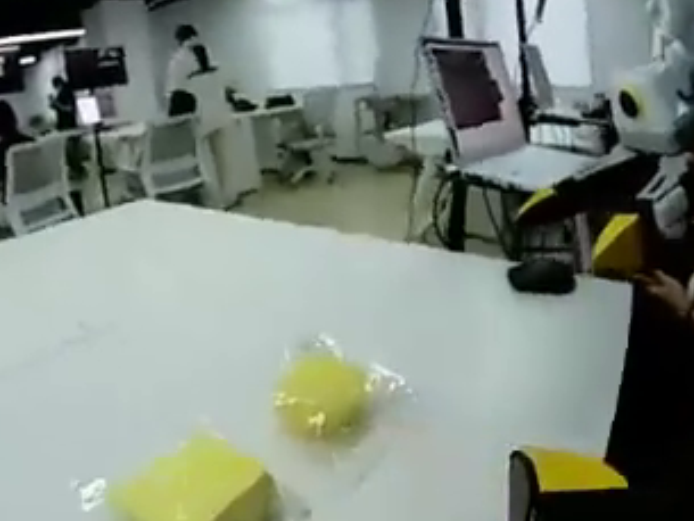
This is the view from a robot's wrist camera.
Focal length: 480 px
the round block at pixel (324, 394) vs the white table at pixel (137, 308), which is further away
The white table is the farther one.
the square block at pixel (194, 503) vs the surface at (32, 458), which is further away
The surface at (32, 458) is the farther one.
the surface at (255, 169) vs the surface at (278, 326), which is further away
The surface at (255, 169) is the farther one.
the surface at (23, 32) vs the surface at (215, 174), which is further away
The surface at (23, 32) is the farther one.
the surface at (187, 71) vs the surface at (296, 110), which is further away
The surface at (296, 110) is the farther one.
